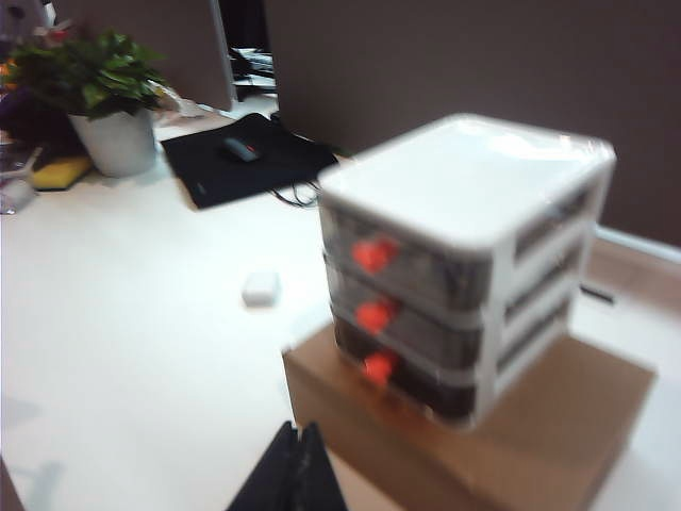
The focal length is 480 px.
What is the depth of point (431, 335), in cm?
29.2
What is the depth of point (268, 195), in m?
0.875
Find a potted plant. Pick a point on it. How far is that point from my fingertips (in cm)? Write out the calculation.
Where the fingertips would meet: pixel (301, 442), depth ≈ 9.6 cm
Potted plant: pixel (100, 80), depth ≈ 84.8 cm
Forward = object depth − fingertip depth = 84.8 − 9.6 = 75.2 cm
Right of the fingertips ≈ -42.0 cm
Down from the fingertips ≈ -34.0 cm
Total distance = √(forward² + right² + down²) = √(75.2² + (-42.0)² + (-34.0)²) = 92.6 cm
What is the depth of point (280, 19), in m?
0.947
